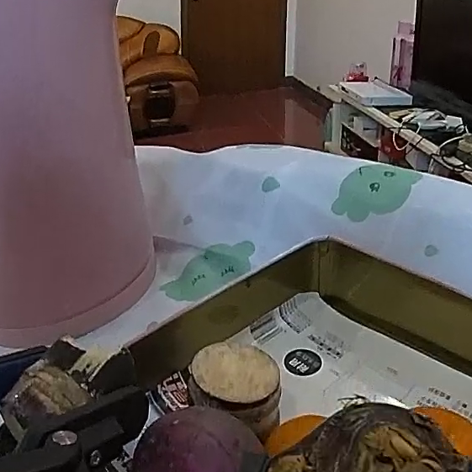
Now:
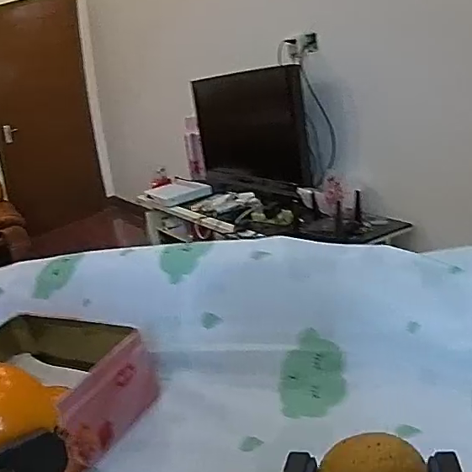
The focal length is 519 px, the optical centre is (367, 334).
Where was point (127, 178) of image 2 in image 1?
[312, 63]
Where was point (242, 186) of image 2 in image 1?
[448, 107]
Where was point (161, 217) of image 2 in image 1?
[351, 113]
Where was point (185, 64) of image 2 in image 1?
out of view
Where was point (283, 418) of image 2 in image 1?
out of view
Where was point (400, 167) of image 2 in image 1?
out of view
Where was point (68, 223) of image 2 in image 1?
[240, 92]
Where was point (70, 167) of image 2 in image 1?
[253, 38]
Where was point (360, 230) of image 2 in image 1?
out of view
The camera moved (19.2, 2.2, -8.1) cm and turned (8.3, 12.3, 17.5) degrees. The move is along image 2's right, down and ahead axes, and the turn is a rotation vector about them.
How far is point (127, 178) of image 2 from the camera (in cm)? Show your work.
Same point in image 1: (312, 63)
Lens distortion: too large to triangulate
Depth by eye ≈ 355.2 cm
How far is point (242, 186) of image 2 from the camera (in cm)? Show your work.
Same point in image 1: (448, 107)
Lens distortion: too large to triangulate
Depth by eye ≈ 203.1 cm
